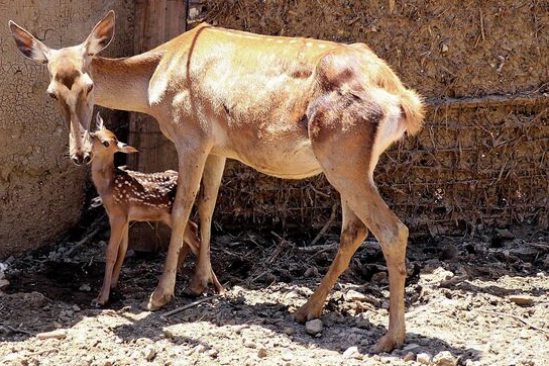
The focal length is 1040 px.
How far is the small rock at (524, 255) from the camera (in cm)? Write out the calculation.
Opposite edges: (509, 252), (541, 252)
True size: about 25.4 cm
Apparent size = 541 - 509 = 32 px
Depth = focal length * true size / apparent size = 1040 * 25.4 / 32 = 825.5 cm
